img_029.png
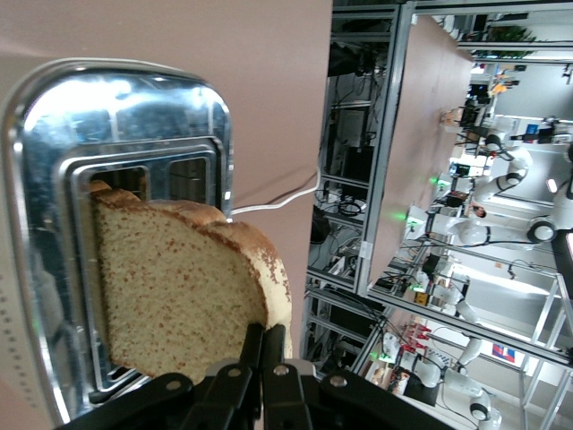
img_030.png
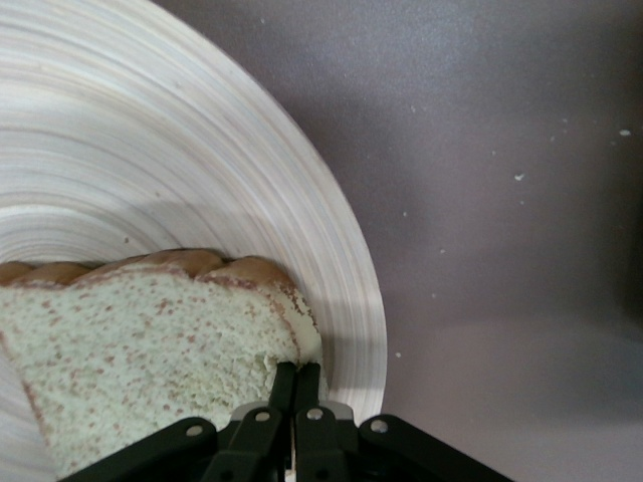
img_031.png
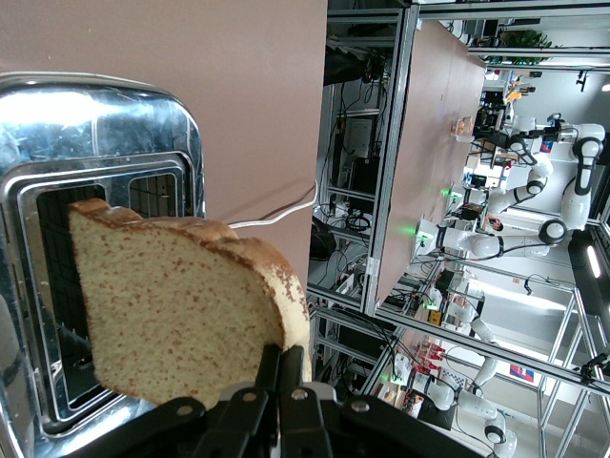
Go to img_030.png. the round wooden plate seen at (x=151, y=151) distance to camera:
5.8 in
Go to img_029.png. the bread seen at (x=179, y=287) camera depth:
6.8 in
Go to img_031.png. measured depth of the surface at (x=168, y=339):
7.2 in
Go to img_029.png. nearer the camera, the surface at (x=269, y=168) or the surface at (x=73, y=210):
The surface at (x=73, y=210)
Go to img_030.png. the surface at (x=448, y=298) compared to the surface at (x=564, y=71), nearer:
The surface at (x=564, y=71)
